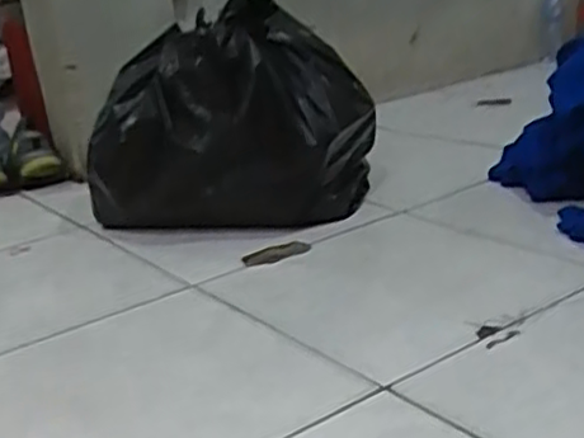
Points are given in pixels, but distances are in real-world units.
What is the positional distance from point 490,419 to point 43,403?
46.0 centimetres

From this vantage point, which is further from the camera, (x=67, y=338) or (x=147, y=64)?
(x=147, y=64)

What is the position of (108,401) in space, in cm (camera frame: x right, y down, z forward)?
(-19.0, 19.0, 85.2)

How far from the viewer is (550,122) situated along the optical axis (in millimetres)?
1396

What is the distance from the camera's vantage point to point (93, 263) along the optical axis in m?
1.246

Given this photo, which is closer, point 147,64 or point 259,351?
point 259,351

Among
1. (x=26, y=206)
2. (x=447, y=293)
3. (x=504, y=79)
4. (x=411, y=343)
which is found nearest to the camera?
(x=411, y=343)

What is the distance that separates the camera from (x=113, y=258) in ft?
4.105

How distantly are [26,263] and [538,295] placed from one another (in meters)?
0.773

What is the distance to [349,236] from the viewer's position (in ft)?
4.094

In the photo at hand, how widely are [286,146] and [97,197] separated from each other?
0.336m

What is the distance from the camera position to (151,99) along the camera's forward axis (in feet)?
4.500

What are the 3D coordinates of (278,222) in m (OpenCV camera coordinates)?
(-0.023, 0.006, 1.404)

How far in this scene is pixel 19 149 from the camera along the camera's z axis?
1665mm

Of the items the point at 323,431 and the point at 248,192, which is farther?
the point at 248,192

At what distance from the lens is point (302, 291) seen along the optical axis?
3.519 ft

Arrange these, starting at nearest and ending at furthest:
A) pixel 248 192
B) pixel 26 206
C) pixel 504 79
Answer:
pixel 248 192
pixel 26 206
pixel 504 79

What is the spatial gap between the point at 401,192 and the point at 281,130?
37.9cm

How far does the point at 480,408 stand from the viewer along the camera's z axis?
792 mm

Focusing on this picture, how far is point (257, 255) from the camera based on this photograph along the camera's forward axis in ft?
4.031

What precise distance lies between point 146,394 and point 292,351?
16.8 centimetres

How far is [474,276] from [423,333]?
0.160m

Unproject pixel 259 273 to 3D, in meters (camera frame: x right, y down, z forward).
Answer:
(-0.046, 0.077, 1.154)
